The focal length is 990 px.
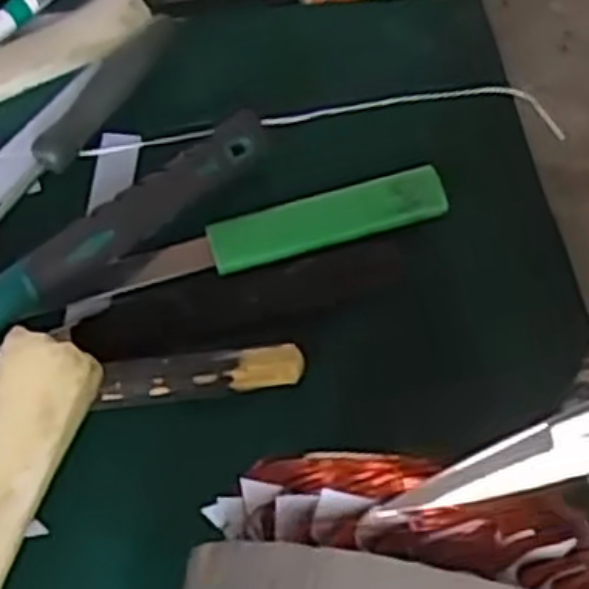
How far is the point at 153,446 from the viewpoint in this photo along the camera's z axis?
1.460ft

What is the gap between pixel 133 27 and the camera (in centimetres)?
52.0

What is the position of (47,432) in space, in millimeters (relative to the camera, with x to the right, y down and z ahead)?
(-99, 55, 399)

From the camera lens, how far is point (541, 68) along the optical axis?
1.44m

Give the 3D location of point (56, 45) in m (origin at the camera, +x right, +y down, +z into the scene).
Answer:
(-0.126, -0.132, 0.510)

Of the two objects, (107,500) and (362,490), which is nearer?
(362,490)

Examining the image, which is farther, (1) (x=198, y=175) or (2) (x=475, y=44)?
(2) (x=475, y=44)

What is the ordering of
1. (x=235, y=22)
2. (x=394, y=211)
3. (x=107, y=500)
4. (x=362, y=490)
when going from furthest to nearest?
1. (x=235, y=22)
2. (x=394, y=211)
3. (x=107, y=500)
4. (x=362, y=490)

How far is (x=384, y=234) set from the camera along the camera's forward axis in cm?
48.2

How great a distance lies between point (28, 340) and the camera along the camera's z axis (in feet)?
1.34

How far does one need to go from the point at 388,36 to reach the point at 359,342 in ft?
0.60

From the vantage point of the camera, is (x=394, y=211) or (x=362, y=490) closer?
(x=362, y=490)

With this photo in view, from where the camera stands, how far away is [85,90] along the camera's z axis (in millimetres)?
502

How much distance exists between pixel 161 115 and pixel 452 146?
0.15m

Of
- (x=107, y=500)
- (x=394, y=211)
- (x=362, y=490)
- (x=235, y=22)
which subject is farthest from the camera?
(x=235, y=22)

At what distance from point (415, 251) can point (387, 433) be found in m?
0.09

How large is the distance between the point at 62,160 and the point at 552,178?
39.34 inches

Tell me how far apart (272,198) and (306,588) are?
0.786 feet

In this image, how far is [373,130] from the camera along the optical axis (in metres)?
0.51

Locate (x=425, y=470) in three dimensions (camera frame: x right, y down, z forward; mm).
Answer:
(40, 53, 308)

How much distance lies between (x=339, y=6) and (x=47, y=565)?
329mm

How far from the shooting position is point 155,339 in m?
0.46

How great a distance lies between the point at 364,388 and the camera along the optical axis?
1.509 feet
